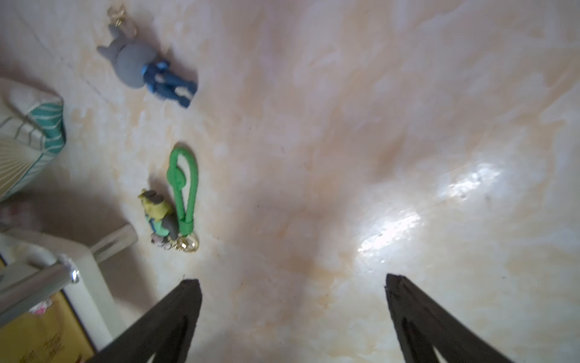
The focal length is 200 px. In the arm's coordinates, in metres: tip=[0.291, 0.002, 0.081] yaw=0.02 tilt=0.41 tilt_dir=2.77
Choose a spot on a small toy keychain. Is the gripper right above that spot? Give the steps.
Small toy keychain: pixel (172, 226)
Going straight down, the gripper lands at: (328, 219)
Error right in the image: about -0.157 m
Error up in the image: about -0.031 m
Image right, in the arm's axes = (cos(yaw), sin(yaw)) = (cos(0.02), sin(0.02)) = (1.000, 0.020)
Image up, in the arm's axes = (-sin(yaw), cos(yaw)) = (-0.020, 1.000)
Move = error right * image right + error up * image up = -0.157 * (1.000, 0.020) + (-0.031) * (-0.020, 1.000) = (-0.156, -0.034) m
New position = tip + move = (0.291, 0.002) + (-0.156, -0.034) = (0.135, -0.032) m
Length of the move = sqrt((-0.156)^2 + (-0.034)^2) = 0.160 m
Lined up (within 0.02 m)? 0.160 >= 0.02, so no
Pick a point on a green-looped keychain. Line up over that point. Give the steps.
Green-looped keychain: pixel (176, 175)
Going straight down, the gripper lands at: (328, 219)
Error right in the image: about -0.152 m
Error up in the image: about 0.018 m
Image right, in the arm's axes = (cos(yaw), sin(yaw)) = (cos(0.02), sin(0.02)) = (1.000, 0.020)
Image up, in the arm's axes = (-sin(yaw), cos(yaw)) = (-0.020, 1.000)
Move = error right * image right + error up * image up = -0.152 * (1.000, 0.020) + 0.018 * (-0.020, 1.000) = (-0.152, 0.015) m
New position = tip + move = (0.291, 0.002) + (-0.152, 0.015) = (0.139, 0.017) m
Length of the move = sqrt((-0.152)^2 + 0.015^2) = 0.153 m
Lined up already (within 0.02 m)? 0.153 >= 0.02, so no
